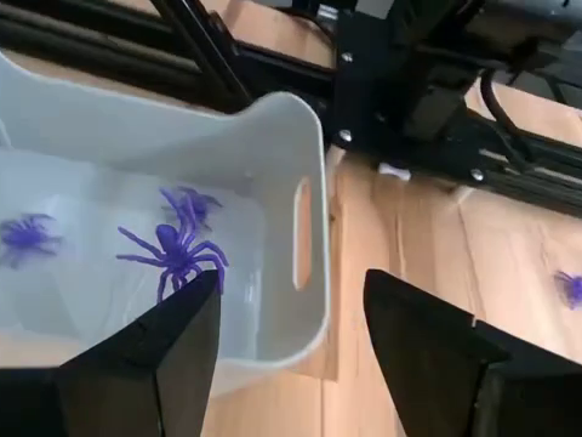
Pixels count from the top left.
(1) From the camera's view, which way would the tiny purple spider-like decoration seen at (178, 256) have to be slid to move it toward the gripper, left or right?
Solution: right
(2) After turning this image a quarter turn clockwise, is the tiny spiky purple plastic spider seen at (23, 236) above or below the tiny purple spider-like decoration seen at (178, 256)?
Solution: above
